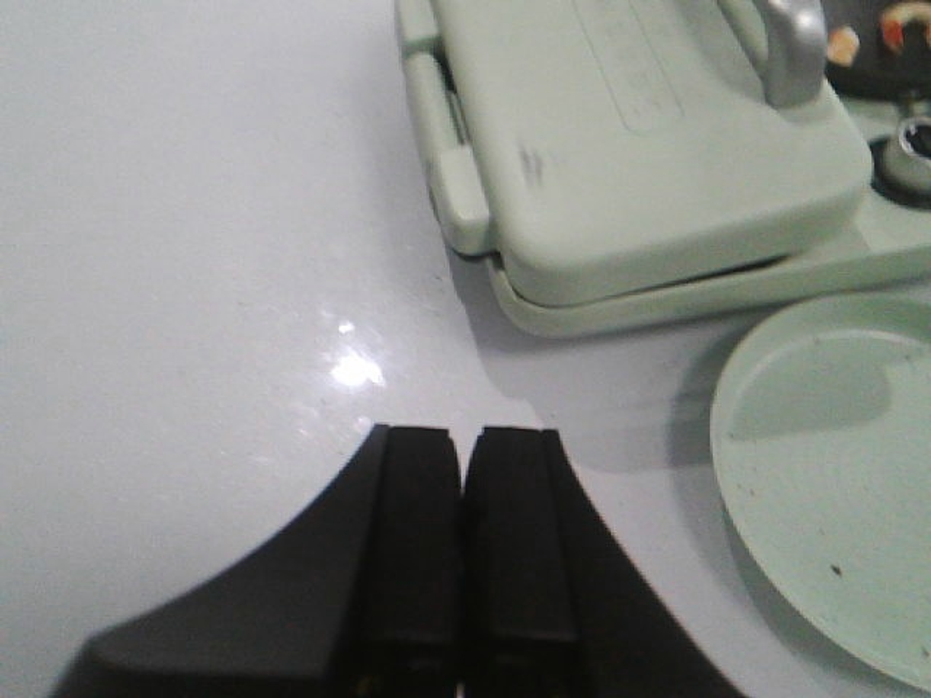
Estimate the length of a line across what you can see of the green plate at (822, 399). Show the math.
Real span ≈ 16.0 cm
Edge pixels: (821, 300), (821, 630)
Apparent span = 630 - 300 = 330 px
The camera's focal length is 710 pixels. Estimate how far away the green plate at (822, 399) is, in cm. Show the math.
Distance from the camera = focal length · real span / apparent span = 710 · 16.0 / 330 = 34.4 cm
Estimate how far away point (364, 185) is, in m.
0.456
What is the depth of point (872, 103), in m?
0.392
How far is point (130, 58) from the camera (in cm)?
53.3
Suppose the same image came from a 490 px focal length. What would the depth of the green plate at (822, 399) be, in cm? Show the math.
Distance from the camera = focal length · real span / apparent span = 490 · 16.0 / 330 = 23.8 cm
